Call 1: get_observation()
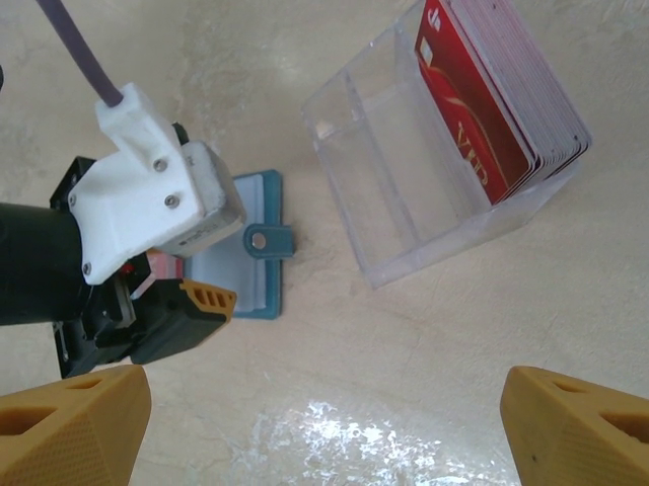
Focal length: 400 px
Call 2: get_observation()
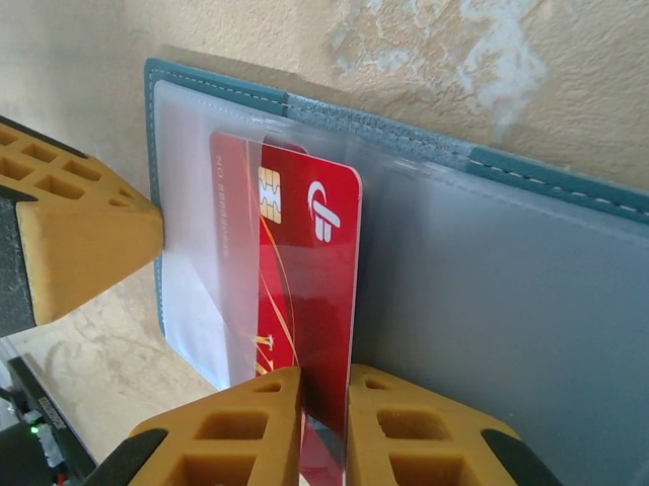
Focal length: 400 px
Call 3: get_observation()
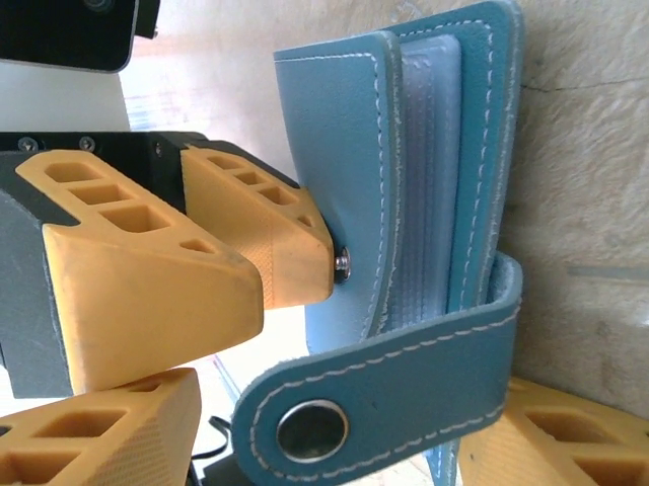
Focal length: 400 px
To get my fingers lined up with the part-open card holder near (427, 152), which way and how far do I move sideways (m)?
0.018 meters to the right.

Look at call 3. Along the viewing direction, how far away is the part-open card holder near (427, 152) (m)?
0.073 meters.

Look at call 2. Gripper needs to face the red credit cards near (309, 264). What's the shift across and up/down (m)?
0.003 meters to the left; 0.031 meters up.

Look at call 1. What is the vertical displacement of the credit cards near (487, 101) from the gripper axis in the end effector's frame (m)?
0.052 meters up.

